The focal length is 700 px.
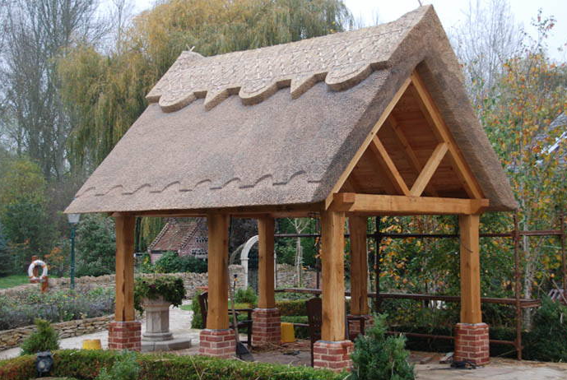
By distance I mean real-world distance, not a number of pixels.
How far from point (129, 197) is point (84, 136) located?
14006 millimetres

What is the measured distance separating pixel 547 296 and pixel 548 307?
0.53m

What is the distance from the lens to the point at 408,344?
12.4 m

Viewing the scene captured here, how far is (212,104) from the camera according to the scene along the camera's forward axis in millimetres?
11147

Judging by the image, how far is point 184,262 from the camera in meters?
26.4

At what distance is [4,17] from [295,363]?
101 ft

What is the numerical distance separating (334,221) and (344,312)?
113 cm

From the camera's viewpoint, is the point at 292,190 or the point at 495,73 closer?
the point at 292,190

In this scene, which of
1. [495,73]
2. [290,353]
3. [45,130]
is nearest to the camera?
[290,353]

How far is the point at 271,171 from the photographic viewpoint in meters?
8.61

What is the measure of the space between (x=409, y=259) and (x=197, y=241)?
49.5 feet

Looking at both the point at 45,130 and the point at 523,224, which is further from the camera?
the point at 45,130

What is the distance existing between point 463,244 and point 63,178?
28617 millimetres

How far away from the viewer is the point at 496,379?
30.2 ft

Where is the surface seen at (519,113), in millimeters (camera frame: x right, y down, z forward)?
(4364, -1422, 12779)

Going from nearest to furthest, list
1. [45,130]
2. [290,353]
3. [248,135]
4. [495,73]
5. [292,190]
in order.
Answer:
[292,190]
[248,135]
[290,353]
[495,73]
[45,130]

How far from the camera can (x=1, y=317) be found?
571 inches

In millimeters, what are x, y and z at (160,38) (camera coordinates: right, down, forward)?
(-4061, -4998, 23011)

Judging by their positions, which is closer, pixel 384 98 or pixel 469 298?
pixel 384 98

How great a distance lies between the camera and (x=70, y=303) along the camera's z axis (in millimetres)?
16584

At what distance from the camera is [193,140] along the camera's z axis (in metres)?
10.6

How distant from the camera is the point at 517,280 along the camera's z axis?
1082cm

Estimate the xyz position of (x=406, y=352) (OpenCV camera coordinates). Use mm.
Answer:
(1243, 1646, 7064)
